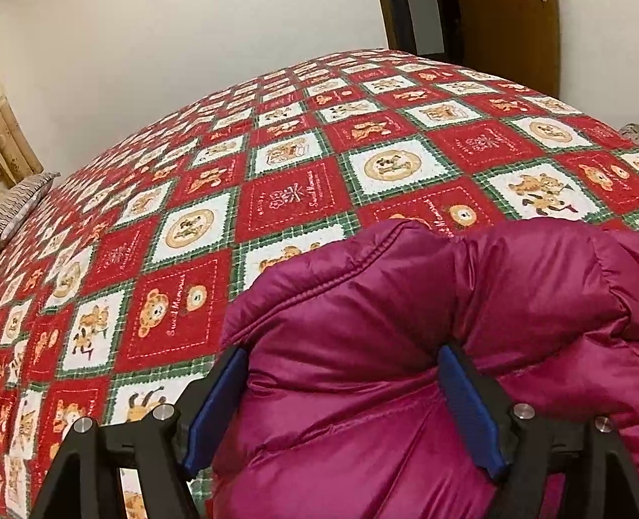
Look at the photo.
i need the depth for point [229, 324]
121 mm
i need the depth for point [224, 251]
226 mm
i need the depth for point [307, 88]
561 mm
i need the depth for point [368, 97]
413 mm
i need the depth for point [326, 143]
317 mm
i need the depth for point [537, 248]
103 mm
